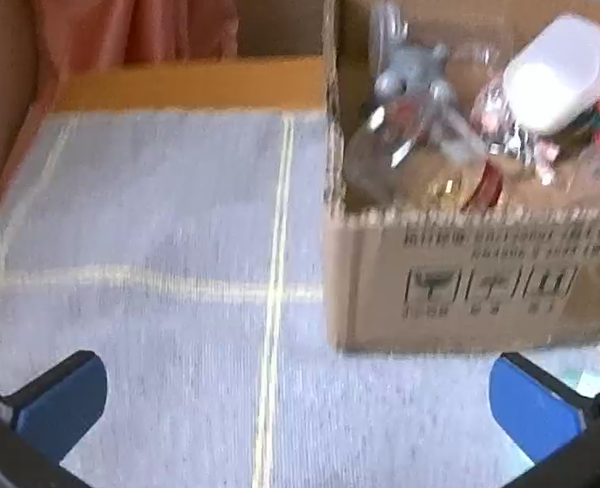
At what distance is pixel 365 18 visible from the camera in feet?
1.267

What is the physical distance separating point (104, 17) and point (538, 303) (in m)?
0.564

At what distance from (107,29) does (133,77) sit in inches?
9.05

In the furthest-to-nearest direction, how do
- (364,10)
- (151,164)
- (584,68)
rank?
(364,10) > (151,164) > (584,68)

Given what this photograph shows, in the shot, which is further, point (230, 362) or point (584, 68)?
point (584, 68)

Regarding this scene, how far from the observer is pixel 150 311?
0.866 feet

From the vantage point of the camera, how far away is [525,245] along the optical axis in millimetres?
206

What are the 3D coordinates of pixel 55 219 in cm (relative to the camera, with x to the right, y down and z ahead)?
(-13.2, -1.2, 30.7)

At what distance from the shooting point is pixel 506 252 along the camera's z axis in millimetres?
209

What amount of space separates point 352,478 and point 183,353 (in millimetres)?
89

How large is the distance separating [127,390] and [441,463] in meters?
0.129

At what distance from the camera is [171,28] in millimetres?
632

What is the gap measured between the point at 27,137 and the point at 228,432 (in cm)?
54.9

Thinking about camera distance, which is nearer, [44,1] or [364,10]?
[364,10]

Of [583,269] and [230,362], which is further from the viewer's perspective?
[230,362]

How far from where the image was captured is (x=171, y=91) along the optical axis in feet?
1.331

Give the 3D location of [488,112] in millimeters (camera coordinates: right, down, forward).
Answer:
(106, -73, 323)

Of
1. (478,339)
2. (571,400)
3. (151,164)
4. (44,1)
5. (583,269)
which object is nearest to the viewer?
(571,400)

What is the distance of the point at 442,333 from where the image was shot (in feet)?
0.792

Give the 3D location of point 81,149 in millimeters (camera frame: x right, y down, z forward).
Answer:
(-136, -58, 354)

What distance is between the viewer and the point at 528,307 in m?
0.231

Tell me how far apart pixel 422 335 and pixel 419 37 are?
24.0cm

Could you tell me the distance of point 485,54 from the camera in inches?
15.32
